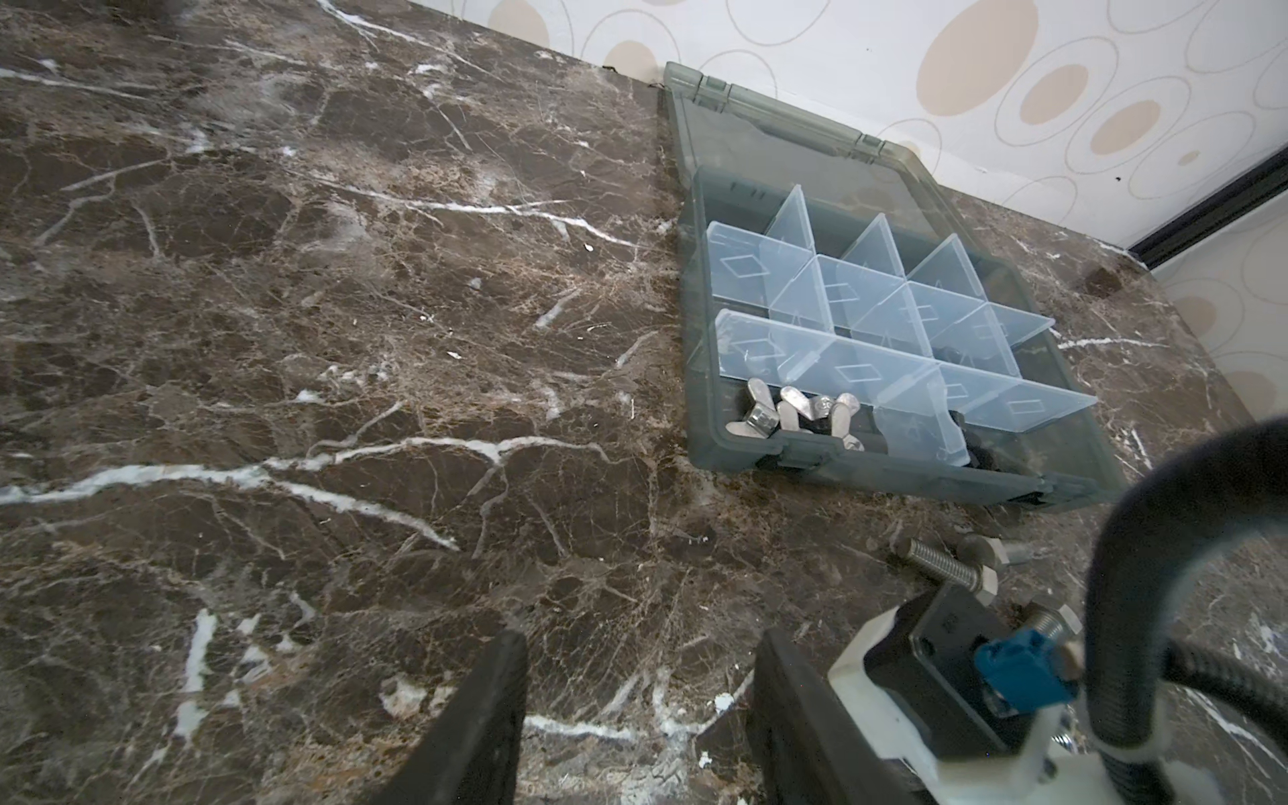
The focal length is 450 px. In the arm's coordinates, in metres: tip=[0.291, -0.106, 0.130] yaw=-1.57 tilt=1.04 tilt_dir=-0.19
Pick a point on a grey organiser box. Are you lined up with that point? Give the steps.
Grey organiser box: pixel (906, 477)
Going straight down, the gripper lands at: (553, 674)
Offset right in the image ≈ 0.186 m
Offset up in the image ≈ 0.092 m
Image right, in the arm's axes = (cos(yaw), sin(yaw)) = (cos(-1.57), sin(-1.57)) = (0.001, -1.000)
Image up, in the arm's axes = (-sin(yaw), cos(yaw)) = (1.000, 0.001)
Move = offset right · image right + offset up · image up = 0.186 · (0.001, -1.000) + 0.092 · (1.000, 0.001) = (0.092, -0.186) m
New position = tip + move = (0.291, -0.106) + (0.092, -0.186) = (0.383, -0.292) m
Length of the move = √(0.092² + (-0.186)²) = 0.208 m
Lined up (within 0.02 m)? 0.208 ≥ 0.02, so no
